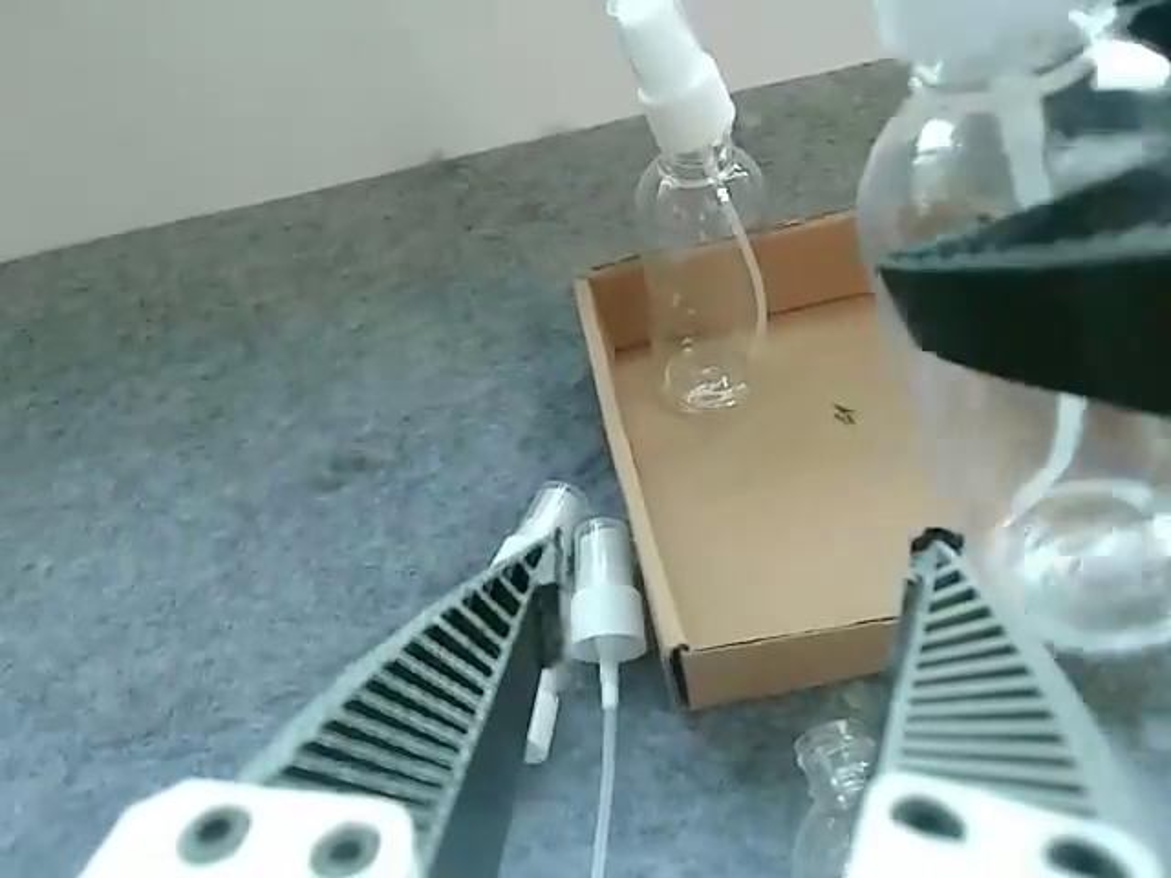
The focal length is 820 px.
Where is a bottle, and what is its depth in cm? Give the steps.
Position in the image: (701, 192)
Opposite edges: (638, 209), (763, 193)
Span in pixels = sqrt((763 - 638)^2 + (209 - 193)^2) = 126 px
True span: about 3.8 cm
Depth = focal length * true span / span in pixels = 820 * 3.8 / 126 = 24.7 cm
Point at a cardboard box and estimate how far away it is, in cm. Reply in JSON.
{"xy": [778, 511], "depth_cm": 27.3}
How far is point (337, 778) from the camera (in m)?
0.083
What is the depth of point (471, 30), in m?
0.402
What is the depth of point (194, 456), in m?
0.334
